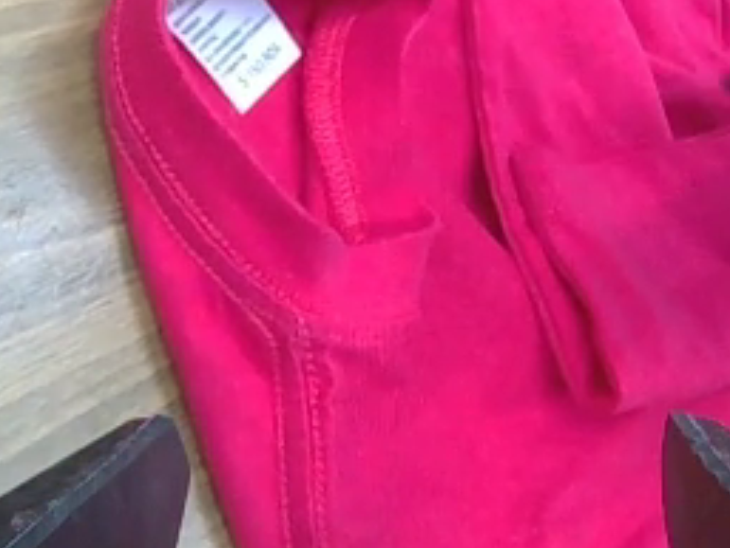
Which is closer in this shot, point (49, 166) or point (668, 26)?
point (49, 166)

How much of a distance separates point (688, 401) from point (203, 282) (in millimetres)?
161

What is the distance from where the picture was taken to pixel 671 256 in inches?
13.03

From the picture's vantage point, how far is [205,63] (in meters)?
0.274

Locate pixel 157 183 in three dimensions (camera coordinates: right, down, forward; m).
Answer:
(-0.045, -0.020, 0.249)

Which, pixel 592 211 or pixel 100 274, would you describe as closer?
pixel 100 274

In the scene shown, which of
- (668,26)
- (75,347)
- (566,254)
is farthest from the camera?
(668,26)

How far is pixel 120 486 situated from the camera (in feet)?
0.407

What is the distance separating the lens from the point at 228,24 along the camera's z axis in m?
0.277

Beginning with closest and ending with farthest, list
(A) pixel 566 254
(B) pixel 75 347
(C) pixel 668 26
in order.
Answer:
(B) pixel 75 347 < (A) pixel 566 254 < (C) pixel 668 26

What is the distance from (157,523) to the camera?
13.8 cm

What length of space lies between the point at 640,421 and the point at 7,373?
18.4cm

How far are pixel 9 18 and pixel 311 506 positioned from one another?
0.124m

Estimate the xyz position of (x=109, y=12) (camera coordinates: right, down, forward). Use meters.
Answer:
(-0.056, -0.057, 0.252)

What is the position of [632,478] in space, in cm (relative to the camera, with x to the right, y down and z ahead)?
(7.9, 6.0, 32.0)

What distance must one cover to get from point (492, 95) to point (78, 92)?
11.8 centimetres

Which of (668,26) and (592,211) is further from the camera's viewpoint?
(668,26)

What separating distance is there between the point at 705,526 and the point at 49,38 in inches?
7.41

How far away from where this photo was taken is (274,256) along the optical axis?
0.247 m

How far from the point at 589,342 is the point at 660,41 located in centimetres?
13.1

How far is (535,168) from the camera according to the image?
0.316 m

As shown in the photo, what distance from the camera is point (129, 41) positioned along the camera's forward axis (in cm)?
24.5

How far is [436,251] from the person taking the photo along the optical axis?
29.8cm
